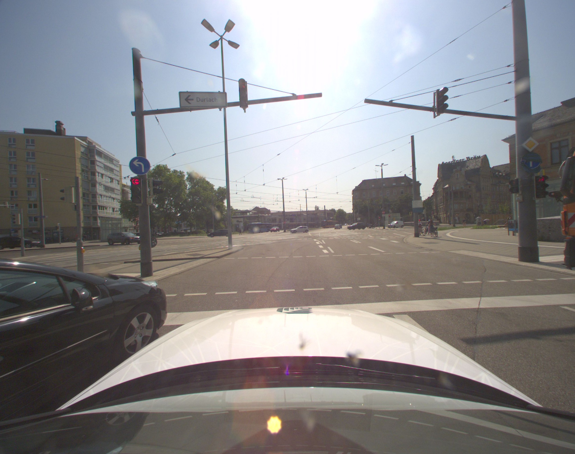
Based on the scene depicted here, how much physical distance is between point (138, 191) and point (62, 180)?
1431 centimetres

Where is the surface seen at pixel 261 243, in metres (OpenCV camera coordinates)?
(-2.68, 1.61, 19.50)

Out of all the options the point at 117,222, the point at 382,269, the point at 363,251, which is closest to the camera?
the point at 382,269

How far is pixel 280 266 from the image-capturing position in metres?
8.29

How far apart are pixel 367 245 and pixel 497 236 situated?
35.5ft

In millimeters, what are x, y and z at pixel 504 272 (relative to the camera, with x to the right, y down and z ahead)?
(6499, 1420, 6562)

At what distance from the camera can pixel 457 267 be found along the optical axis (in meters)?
7.48

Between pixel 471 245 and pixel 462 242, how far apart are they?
1.64 m

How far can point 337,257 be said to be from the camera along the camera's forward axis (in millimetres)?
10638

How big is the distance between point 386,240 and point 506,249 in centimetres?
890

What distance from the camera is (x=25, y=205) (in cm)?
4489

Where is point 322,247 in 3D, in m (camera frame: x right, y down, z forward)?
(2.28, 1.53, 15.65)

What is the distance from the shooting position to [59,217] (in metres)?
46.4

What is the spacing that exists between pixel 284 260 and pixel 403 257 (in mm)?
5499

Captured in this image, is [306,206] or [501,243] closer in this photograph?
[501,243]

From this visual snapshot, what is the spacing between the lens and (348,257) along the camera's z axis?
1032cm

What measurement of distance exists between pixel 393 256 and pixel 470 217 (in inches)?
3651

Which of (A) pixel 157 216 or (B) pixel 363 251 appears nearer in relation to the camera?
(B) pixel 363 251

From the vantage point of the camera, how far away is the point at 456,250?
1190cm

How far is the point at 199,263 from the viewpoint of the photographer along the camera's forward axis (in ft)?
30.8

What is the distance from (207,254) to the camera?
1164cm

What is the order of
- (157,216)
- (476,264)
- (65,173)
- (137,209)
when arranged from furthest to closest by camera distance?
(157,216), (137,209), (65,173), (476,264)

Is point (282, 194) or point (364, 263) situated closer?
point (364, 263)
